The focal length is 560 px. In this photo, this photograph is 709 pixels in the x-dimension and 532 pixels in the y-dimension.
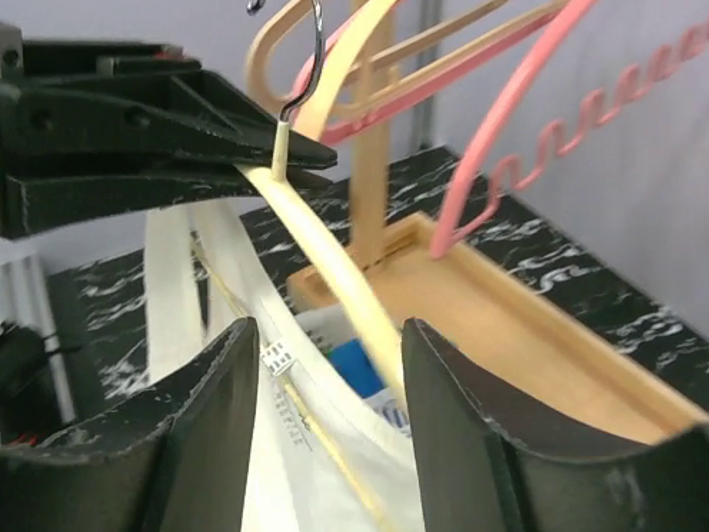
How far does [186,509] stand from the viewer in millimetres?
79

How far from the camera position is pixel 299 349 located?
0.261 m

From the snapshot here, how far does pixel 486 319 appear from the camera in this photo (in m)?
0.753

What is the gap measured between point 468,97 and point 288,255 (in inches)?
16.73

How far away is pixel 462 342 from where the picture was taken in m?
0.725

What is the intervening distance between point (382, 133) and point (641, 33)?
0.326 m

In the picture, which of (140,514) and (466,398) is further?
(466,398)

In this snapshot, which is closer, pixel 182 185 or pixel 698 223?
pixel 182 185

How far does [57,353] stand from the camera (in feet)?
2.293

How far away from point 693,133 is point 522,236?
28.9 cm

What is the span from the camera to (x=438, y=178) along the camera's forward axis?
1.008 m

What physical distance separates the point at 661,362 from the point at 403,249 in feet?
1.210

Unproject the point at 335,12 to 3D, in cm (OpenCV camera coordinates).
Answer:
(-3.1, -39.8, 86.8)

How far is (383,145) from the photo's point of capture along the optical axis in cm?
67.6

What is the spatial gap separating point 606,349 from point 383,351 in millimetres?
568

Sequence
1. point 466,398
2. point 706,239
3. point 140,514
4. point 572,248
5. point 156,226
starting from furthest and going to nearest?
point 572,248, point 706,239, point 156,226, point 466,398, point 140,514

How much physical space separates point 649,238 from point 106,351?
0.738 metres

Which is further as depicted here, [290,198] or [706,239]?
[706,239]

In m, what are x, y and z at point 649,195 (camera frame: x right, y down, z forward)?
(0.383, -0.092, 0.736)

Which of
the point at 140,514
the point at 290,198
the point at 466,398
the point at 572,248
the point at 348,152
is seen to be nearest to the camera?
the point at 140,514

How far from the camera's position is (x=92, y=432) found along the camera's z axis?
0.245ft

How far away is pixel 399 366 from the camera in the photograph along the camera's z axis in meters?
0.178

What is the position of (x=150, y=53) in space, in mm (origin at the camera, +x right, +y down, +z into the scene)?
(-92, -96, 246)
